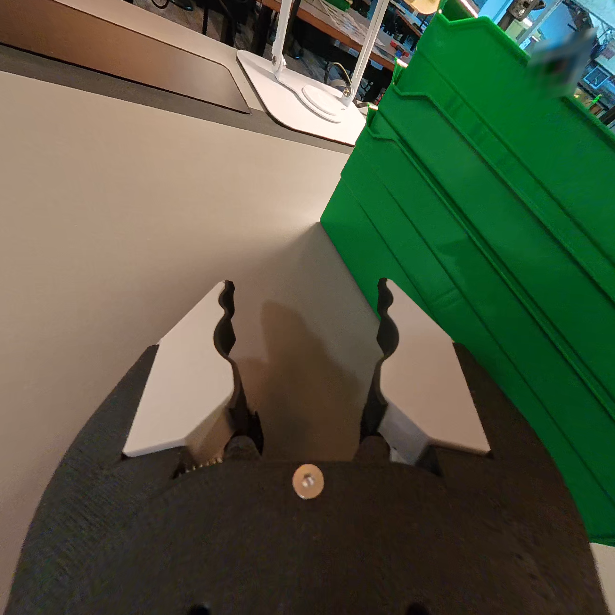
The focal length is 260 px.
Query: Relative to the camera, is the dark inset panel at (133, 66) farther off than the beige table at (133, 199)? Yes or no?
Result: yes
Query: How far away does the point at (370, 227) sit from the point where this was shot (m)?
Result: The camera is 0.21 m from the point at (370, 227).
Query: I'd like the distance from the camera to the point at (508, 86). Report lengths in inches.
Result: 5 in.
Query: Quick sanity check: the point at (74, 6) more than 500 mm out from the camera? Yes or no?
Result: no
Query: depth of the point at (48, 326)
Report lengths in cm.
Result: Around 12 cm.
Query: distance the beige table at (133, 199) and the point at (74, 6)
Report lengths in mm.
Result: Looks like 249 mm.
